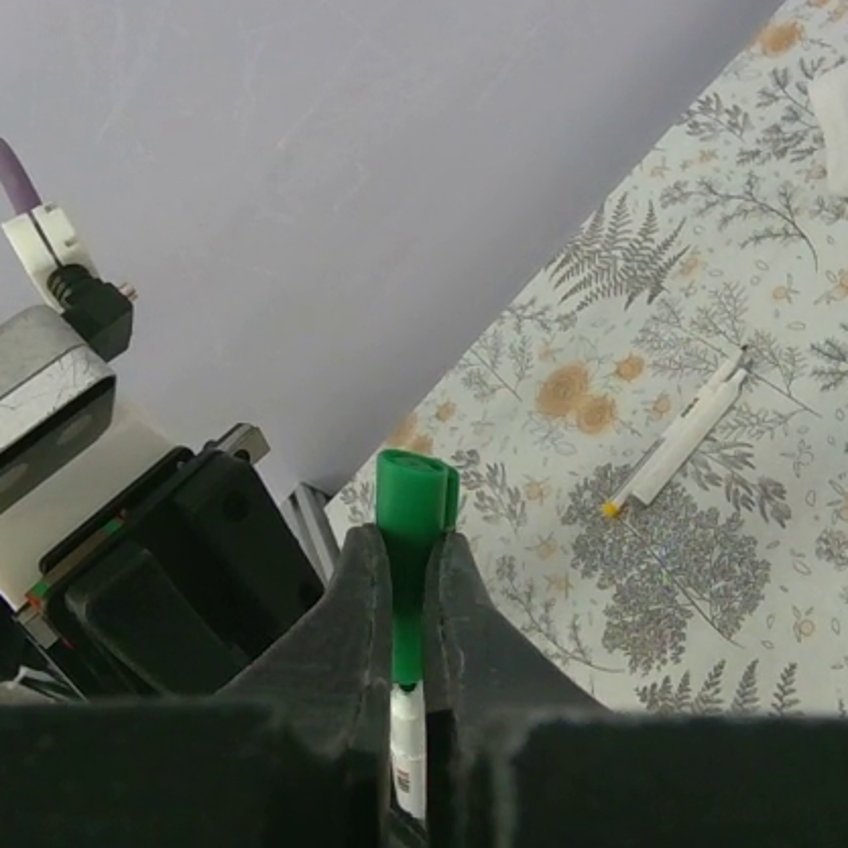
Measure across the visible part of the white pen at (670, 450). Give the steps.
Actual span ≈ 11.5 cm
Opposite edges: (616, 515), (739, 369)
Span in pixels = sqrt((739 - 616)^2 + (515 - 369)^2) = 191 px
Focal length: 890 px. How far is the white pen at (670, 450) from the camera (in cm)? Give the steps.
Depth = focal length * actual span / span in pixels = 890 * 11.5 / 191 = 53.6 cm
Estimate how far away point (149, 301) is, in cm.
67.3
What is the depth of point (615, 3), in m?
0.662
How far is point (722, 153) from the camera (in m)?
0.626
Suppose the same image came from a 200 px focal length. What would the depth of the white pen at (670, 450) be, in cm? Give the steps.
Depth = focal length * actual span / span in pixels = 200 * 11.5 / 191 = 12.0 cm
